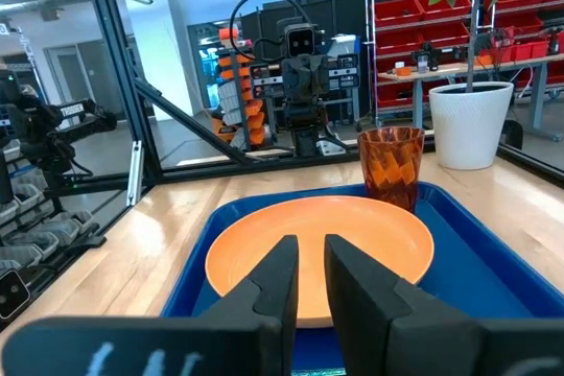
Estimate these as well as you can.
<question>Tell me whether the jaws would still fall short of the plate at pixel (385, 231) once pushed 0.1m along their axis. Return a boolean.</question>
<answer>true</answer>
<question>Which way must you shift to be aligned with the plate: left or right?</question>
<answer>right</answer>
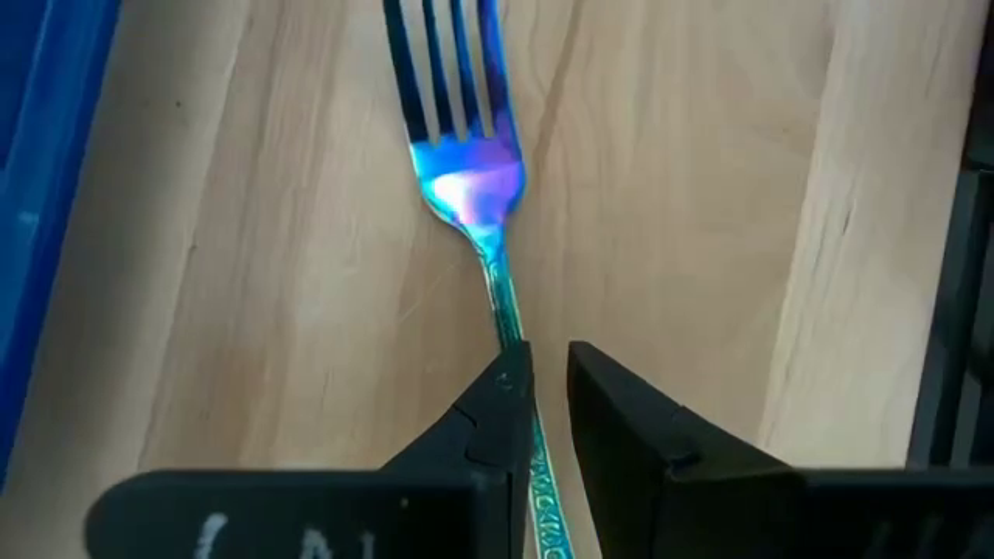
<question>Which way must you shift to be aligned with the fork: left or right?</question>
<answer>left</answer>
